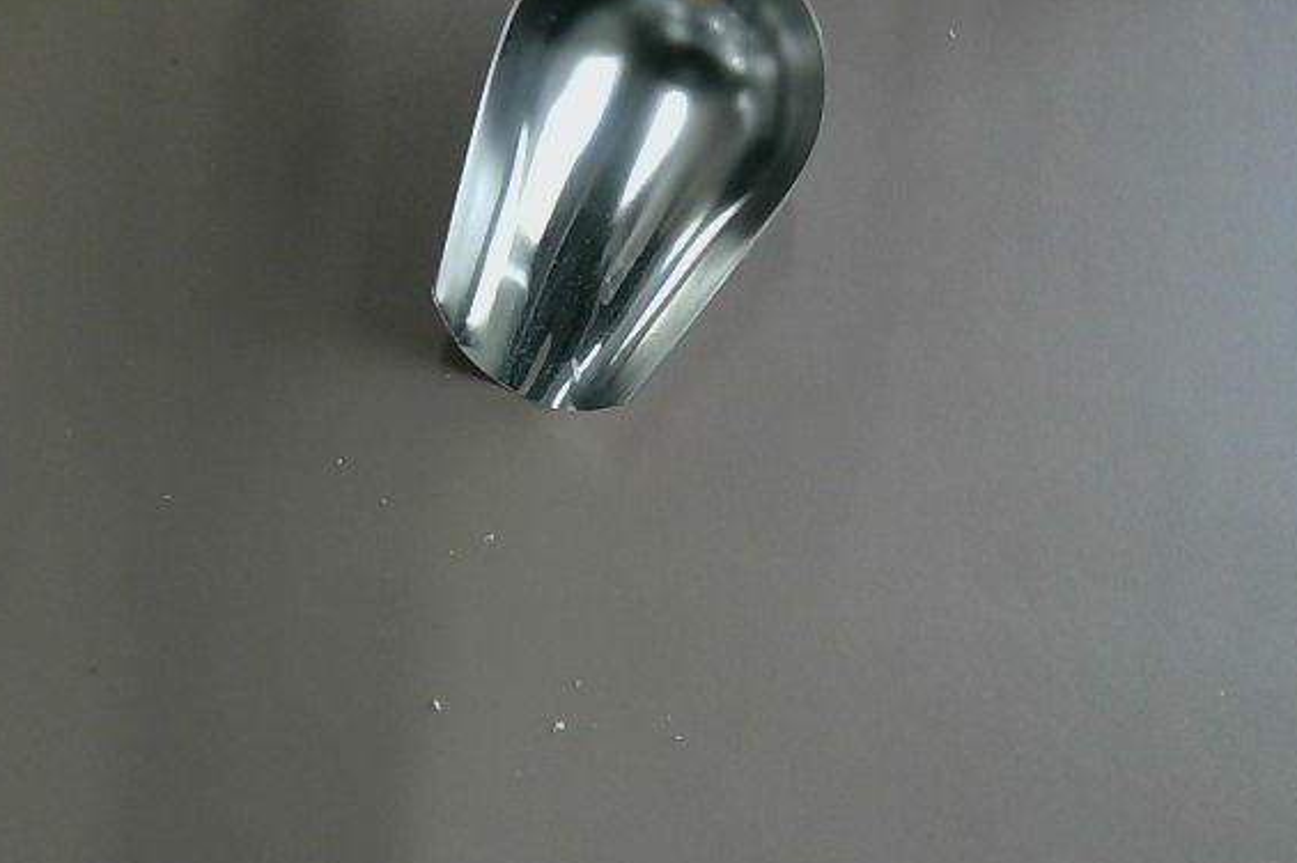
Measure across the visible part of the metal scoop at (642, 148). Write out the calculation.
Physical size ~ 9.8 cm
Opposite edges: (480, 95), (787, 197)
Apparent size = sqrt((787 - 480)**2 + (197 - 95)**2) = 324 px
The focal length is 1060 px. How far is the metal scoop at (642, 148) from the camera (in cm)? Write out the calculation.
Depth = focal length * physical size / apparent size = 1060 * 9.8 / 324 = 32.1 cm
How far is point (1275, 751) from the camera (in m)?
0.366
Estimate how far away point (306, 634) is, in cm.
33.7
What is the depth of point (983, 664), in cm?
35.7
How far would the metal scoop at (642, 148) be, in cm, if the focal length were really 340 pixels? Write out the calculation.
Depth = focal length * physical size / apparent size = 340 * 9.8 / 324 = 10.3 cm
